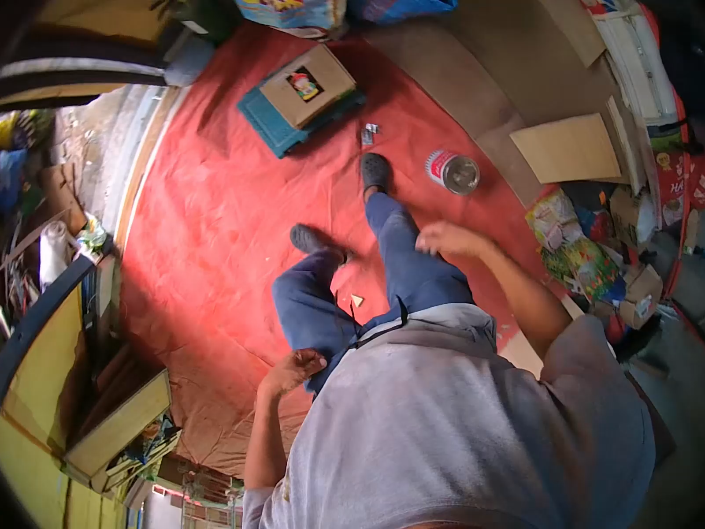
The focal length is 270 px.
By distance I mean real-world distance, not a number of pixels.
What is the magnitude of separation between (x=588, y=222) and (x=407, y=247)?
1.35 meters

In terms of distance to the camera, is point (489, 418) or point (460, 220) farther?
point (460, 220)

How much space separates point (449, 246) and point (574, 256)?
3.444 ft

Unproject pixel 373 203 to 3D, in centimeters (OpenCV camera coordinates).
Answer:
(7.7, -22.6, 99.5)

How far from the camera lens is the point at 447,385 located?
0.762 ft

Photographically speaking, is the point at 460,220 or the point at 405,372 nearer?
the point at 405,372

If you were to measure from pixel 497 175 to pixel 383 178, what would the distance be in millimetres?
597

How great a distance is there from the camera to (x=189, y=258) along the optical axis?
119.1cm

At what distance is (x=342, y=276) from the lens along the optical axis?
1.35 meters

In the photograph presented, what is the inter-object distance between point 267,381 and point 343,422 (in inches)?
10.06

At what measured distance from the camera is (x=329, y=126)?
94.8cm

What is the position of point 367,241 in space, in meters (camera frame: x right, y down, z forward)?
(0.069, -0.109, 1.274)

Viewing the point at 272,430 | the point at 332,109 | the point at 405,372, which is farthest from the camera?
the point at 332,109

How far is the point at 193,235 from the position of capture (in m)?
1.13

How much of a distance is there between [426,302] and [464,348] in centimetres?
14.7

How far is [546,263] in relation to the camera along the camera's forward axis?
1391 mm

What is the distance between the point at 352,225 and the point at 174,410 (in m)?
2.24

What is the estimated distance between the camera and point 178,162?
37.71 inches

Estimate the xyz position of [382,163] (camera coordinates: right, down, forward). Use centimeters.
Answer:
(12.1, -42.5, 108.2)

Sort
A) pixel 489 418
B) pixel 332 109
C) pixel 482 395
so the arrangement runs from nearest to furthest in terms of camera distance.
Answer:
pixel 489 418 → pixel 482 395 → pixel 332 109

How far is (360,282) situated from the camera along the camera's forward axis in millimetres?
1412

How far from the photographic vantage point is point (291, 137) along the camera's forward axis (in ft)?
2.99

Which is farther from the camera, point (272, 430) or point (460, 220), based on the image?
point (460, 220)
